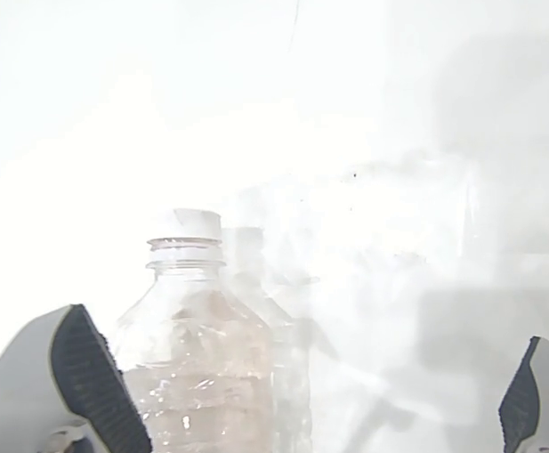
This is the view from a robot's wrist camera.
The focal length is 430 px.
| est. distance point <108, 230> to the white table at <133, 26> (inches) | 4 |
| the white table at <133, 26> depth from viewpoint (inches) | 9 |
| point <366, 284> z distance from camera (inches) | 7 |
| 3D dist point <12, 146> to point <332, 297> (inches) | 8 |
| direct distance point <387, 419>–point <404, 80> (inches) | 6 |
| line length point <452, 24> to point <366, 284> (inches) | 4 |
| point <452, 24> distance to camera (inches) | 7 |
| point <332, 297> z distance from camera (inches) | 7 |
